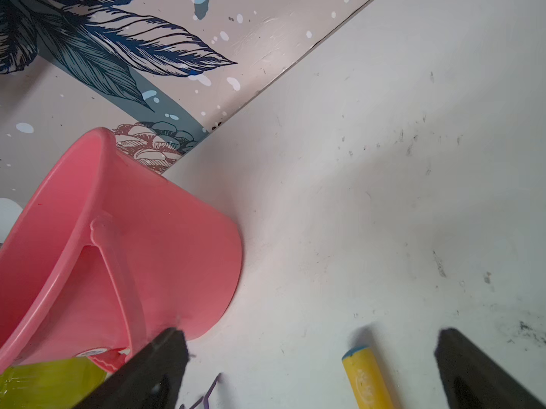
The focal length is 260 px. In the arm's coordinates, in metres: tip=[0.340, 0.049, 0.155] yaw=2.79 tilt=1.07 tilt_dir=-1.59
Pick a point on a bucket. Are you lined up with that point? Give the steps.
Bucket: pixel (117, 262)
Spot straight below the gripper: (406, 346)
Offset right in the picture ≈ -0.156 m
Offset up in the picture ≈ 0.046 m
Picture right, in the arm's axes = (cos(yaw), sin(yaw)) = (cos(2.79), sin(2.79)) = (-0.939, 0.344)
Picture up, in the arm's axes = (-sin(yaw), cos(yaw)) = (-0.344, -0.939)
Move = offset right * picture right + offset up * picture up = -0.156 * (-0.939, 0.344) + 0.046 * (-0.344, -0.939) = (0.131, -0.097) m
Goal = tip + move = (0.340, 0.049) + (0.131, -0.097) = (0.471, -0.048) m
Length of the move = sqrt(0.131^2 + (-0.097)^2) = 0.163 m
Lined up (within 0.02 m)? 0.163 >= 0.02, so no
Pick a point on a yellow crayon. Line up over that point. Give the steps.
Yellow crayon: pixel (359, 361)
Spot straight below the gripper: (406, 346)
Offset right in the picture ≈ -0.032 m
Offset up in the picture ≈ -0.009 m
Picture right, in the arm's axes = (cos(yaw), sin(yaw)) = (cos(2.79), sin(2.79)) = (-0.939, 0.344)
Picture up, in the arm's axes = (-sin(yaw), cos(yaw)) = (-0.344, -0.939)
Move = offset right * picture right + offset up * picture up = -0.032 * (-0.939, 0.344) + (-0.009) * (-0.344, -0.939) = (0.033, -0.003) m
Goal = tip + move = (0.340, 0.049) + (0.033, -0.003) = (0.373, 0.046) m
Length of the move = sqrt(0.033^2 + (-0.003)^2) = 0.033 m
Lined up already (within 0.02 m)? 0.033 >= 0.02, so no
